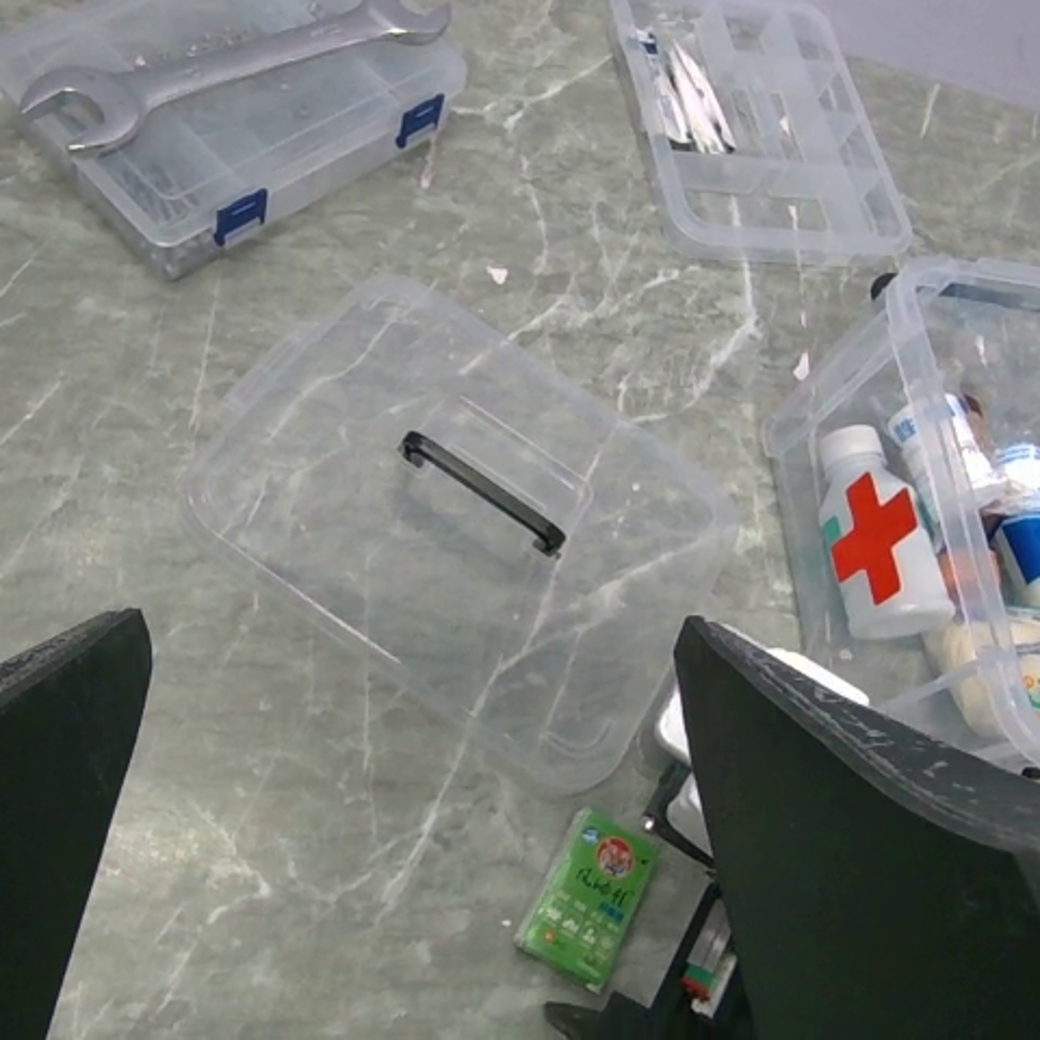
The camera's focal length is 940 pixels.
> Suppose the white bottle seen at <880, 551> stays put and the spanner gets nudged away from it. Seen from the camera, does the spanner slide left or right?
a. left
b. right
a
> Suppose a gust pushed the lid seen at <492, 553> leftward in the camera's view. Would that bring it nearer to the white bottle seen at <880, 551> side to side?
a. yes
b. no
b
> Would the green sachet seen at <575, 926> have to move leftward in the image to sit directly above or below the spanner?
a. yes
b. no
a
